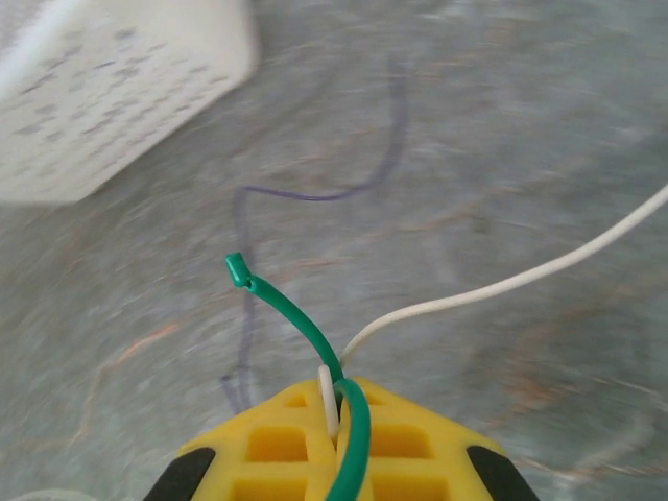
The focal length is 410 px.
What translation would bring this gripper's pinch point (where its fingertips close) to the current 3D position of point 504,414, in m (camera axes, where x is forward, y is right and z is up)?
(0.047, 0.057, -0.023)

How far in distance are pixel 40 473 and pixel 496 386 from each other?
0.31 meters

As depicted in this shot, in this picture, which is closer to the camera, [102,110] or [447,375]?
[447,375]

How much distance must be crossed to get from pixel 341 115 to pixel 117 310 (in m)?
0.19

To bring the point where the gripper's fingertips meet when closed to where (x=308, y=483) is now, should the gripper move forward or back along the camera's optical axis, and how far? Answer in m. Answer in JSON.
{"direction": "back", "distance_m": 0.037}

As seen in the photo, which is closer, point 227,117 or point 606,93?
point 606,93

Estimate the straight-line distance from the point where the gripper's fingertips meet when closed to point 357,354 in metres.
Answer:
0.08

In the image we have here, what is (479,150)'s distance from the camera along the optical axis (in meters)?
0.16

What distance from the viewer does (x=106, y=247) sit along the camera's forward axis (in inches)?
11.30

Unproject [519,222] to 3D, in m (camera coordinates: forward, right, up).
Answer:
(0.150, 0.067, 0.009)

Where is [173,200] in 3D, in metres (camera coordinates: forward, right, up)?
(0.258, -0.104, 0.029)

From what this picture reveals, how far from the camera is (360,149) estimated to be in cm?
19.2

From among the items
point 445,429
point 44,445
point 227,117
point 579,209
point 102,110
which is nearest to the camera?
point 445,429

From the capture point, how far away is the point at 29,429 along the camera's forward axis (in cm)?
29.3

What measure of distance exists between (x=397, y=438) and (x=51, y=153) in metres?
0.25

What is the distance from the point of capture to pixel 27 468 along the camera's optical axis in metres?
0.28

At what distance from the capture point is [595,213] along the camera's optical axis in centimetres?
13.8

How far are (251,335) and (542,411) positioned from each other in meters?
0.13

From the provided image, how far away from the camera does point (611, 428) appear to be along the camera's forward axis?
0.12m

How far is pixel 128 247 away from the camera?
273 mm

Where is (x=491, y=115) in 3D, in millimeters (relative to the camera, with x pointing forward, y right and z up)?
(163, 61, 53)

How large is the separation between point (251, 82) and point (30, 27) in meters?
0.11

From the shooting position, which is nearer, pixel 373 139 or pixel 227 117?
pixel 373 139

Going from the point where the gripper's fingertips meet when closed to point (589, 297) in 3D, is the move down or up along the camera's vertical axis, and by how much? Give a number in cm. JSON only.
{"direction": "up", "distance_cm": 1.8}

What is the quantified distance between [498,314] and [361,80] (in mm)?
127

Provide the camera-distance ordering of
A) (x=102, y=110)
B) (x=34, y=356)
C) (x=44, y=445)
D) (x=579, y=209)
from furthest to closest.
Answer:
1. (x=34, y=356)
2. (x=44, y=445)
3. (x=102, y=110)
4. (x=579, y=209)

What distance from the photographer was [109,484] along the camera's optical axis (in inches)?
9.37
